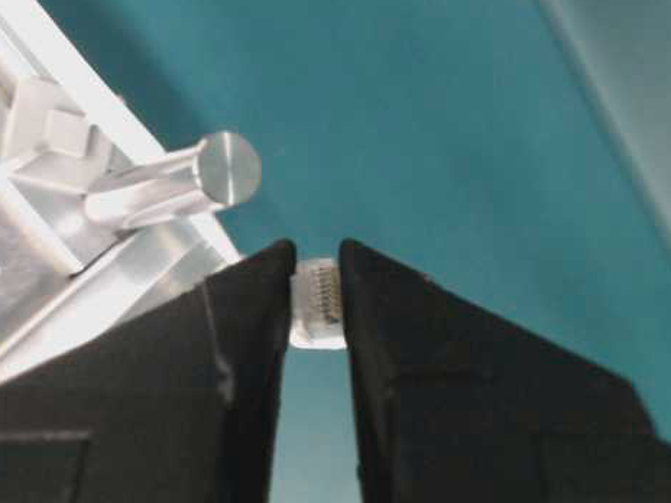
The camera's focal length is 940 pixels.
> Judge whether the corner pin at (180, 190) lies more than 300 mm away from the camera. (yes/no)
No.
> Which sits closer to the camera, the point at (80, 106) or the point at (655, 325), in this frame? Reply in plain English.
Depth-wise, of the point at (80, 106) and the point at (655, 325), the nearer is the point at (80, 106).
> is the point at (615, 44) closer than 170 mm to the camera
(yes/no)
No.
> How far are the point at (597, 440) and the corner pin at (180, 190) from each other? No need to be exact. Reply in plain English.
The estimated distance from the corner pin at (180, 190) to the point at (597, 440) is 91 mm.
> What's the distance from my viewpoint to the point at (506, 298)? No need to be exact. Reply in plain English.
Looking through the camera, the point at (506, 298) is about 278 mm away.
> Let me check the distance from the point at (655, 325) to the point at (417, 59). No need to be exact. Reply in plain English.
The distance of the point at (655, 325) from the point at (417, 59) is about 120 mm.
